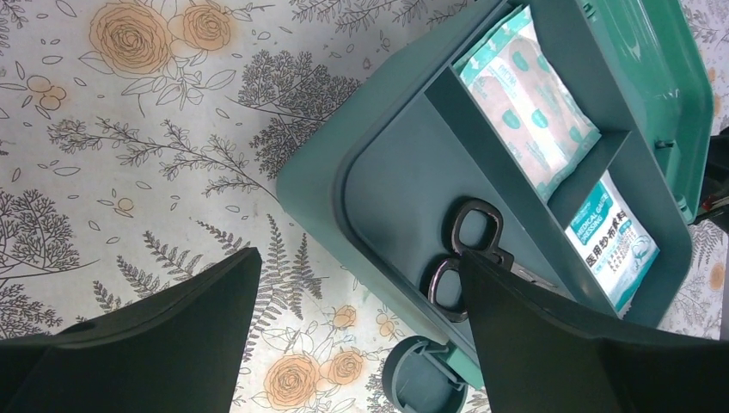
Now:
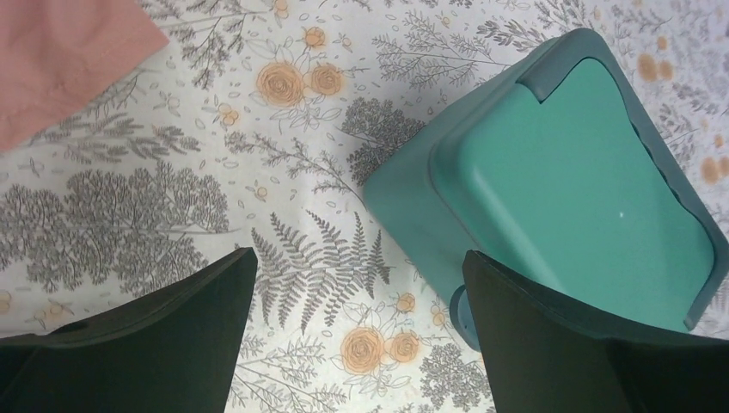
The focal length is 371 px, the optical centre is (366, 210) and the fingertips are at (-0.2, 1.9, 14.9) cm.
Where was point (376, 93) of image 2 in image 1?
[286, 42]
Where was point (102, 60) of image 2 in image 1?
out of view
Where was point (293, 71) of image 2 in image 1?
[151, 16]
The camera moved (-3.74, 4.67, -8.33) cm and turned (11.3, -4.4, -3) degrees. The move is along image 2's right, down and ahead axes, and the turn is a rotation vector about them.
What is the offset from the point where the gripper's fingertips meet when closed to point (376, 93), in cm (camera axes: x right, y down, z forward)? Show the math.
Same point in image 1: (286, 42)
Lens distortion: small
With the camera's turn undone = (286, 42) rotated by (-11.3, 4.4, 3) degrees = (326, 123)
Parallax in x = 326 - 376 = -50 px
Pixels from centre = 326 - 366 = -40 px
Depth = (focal length · move right - pixels from centre · move ahead) / parallax = (371 · (-3.74) - (-40) · (-8.33)) / (-50) = (-1387.54 - 333.2) / (-50) = -1720.74 / (-50) = 34.4 cm
Right of the camera = (x - centre x) · depth / focal length = (376 - 366) · 34.4 / 371 = 0.9 cm
Down from the camera = (y - centre y) · depth / focal length = (93 - 210) · 34.4 / 371 = -10.8 cm
From the fingertips = (right, down, depth) - fingertips = (0.9, -10.8, 34.4) - (-0.2, 1.9, 14.9) = (1.1, -12.7, 19.5) cm
Between the fingers? no
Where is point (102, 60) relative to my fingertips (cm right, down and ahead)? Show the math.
Same point in image 1: out of view, so can't triangulate
Depth by eye ≈ 25.4 cm
Right of the camera ≈ -18.3 cm
Down from the camera ≈ -10.4 cm
From the fingertips = (right, down, depth) - fingertips = (-18.3, -10.4, 25.4) - (-0.2, 1.9, 14.9) = (-18.1, -12.3, 10.5) cm
Between the fingers? no
